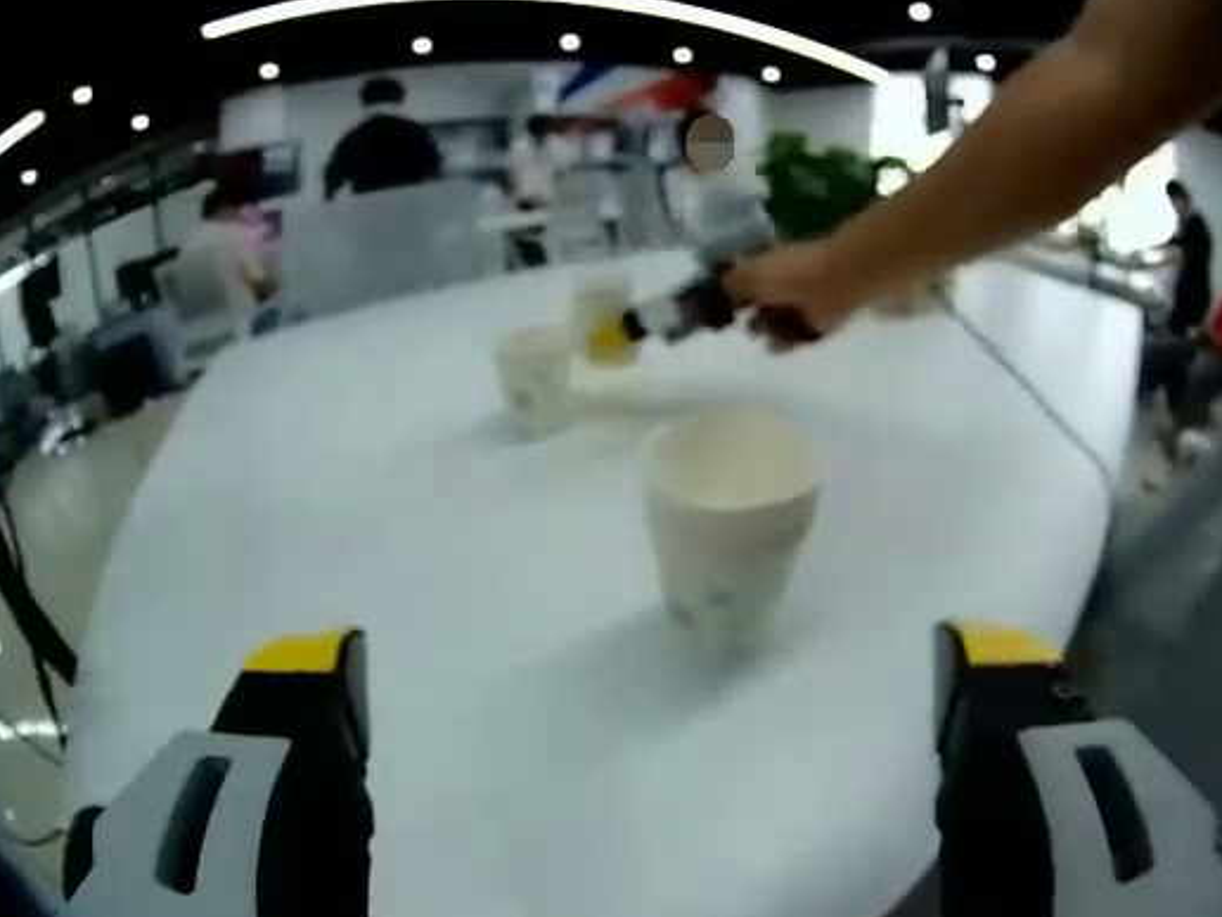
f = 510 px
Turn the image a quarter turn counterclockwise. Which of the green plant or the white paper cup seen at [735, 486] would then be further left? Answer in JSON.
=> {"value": "the green plant"}
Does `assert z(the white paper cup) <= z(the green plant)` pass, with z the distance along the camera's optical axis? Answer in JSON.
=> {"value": "yes"}
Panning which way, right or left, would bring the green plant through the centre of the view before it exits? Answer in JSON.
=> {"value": "right"}
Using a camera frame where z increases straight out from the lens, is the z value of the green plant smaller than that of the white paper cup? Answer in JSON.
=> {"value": "no"}
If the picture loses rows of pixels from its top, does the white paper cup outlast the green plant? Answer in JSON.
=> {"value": "yes"}
